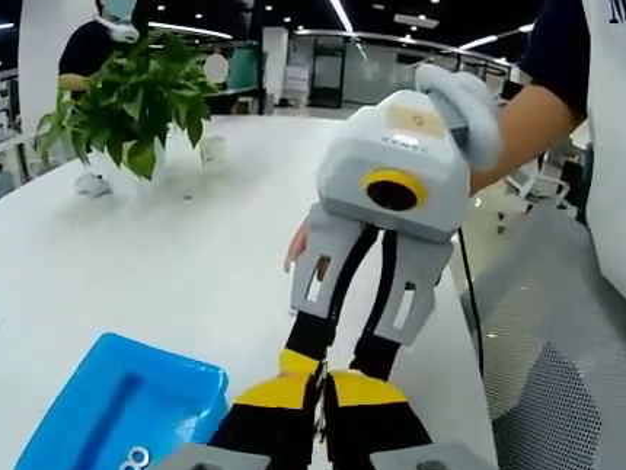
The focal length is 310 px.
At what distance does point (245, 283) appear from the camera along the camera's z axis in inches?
14.65

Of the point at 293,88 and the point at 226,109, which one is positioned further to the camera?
the point at 293,88

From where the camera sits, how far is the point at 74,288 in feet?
1.049

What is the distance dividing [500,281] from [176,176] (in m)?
0.713

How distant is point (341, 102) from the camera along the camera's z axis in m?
5.991

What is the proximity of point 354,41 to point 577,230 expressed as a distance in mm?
6608

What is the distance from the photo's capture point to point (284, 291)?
1.186 feet

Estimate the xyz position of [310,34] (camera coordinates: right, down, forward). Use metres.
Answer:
(-0.060, -4.202, 5.452)

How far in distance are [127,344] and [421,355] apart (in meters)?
0.274

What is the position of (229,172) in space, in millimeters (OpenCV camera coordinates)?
(-210, -157, 740)

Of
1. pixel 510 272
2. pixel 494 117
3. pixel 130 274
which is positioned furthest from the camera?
pixel 130 274

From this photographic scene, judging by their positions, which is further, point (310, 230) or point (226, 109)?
point (226, 109)

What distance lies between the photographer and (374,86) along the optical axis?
226.89 inches

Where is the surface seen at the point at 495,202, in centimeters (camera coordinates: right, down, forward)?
(190.7, -33.7, 280.0)

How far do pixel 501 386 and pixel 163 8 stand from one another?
18.998 feet

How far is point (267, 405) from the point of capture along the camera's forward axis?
0.082 metres

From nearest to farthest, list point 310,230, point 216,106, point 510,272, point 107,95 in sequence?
point 310,230 → point 510,272 → point 107,95 → point 216,106

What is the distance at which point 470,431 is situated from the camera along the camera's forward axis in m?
0.199

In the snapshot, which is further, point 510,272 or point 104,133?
point 104,133

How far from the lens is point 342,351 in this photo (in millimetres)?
287

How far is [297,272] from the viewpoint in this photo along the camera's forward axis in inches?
6.69

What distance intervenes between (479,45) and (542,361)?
666.8cm

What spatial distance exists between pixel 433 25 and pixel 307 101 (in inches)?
121.66
